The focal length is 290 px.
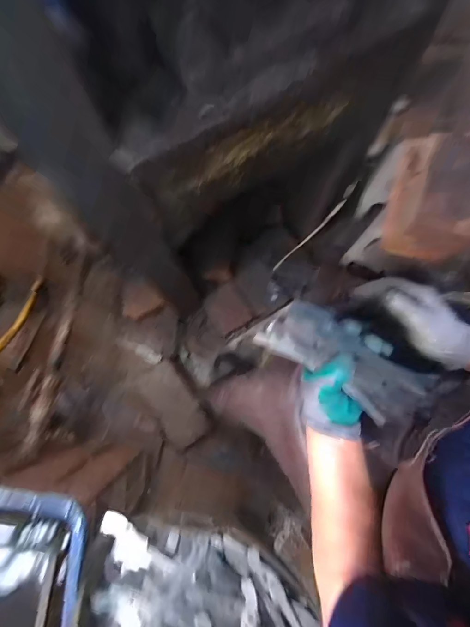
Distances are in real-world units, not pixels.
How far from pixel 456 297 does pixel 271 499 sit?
762mm

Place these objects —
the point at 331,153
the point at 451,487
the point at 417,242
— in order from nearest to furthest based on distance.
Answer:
the point at 451,487, the point at 417,242, the point at 331,153

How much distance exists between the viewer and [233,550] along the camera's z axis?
47.7cm

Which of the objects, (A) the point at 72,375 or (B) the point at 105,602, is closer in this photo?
(B) the point at 105,602

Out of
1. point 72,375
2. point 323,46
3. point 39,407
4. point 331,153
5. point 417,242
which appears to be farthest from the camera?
point 72,375

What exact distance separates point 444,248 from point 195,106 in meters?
0.480

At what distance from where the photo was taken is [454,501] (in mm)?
180

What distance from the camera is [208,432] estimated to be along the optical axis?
2.764 feet

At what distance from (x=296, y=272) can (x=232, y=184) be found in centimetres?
47.5

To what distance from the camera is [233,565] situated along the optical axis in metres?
0.472

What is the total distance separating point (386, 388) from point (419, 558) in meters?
0.166

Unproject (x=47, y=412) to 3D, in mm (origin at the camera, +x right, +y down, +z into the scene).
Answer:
(-459, 241, 711)

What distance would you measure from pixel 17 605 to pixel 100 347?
2.563 feet

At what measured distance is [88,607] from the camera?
0.459m

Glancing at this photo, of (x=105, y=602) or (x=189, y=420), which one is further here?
(x=189, y=420)

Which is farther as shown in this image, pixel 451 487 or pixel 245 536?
pixel 245 536

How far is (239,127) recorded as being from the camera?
35.2cm

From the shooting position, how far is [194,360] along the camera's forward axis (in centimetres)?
86.7

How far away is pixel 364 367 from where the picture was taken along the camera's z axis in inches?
12.64

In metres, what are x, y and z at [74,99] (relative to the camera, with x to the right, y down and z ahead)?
(-0.302, -0.401, 0.545)

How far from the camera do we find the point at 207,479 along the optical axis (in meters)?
0.778

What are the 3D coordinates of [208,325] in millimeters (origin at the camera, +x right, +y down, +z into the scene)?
(-78, 36, 856)

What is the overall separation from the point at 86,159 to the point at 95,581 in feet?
2.647
